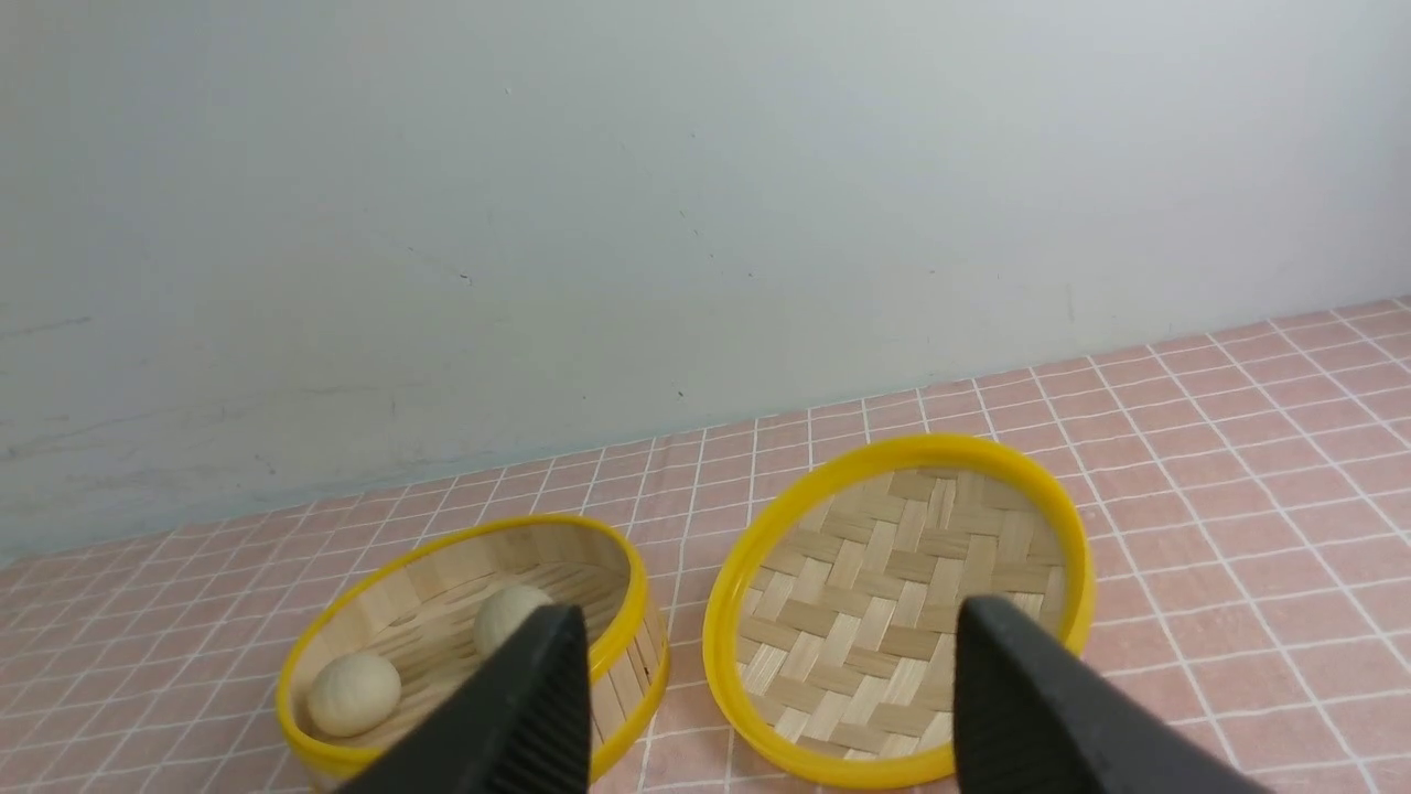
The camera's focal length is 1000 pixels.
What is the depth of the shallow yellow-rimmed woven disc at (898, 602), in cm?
55.6
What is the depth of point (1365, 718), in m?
0.461
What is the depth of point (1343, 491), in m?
0.609
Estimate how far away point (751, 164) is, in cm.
78.5
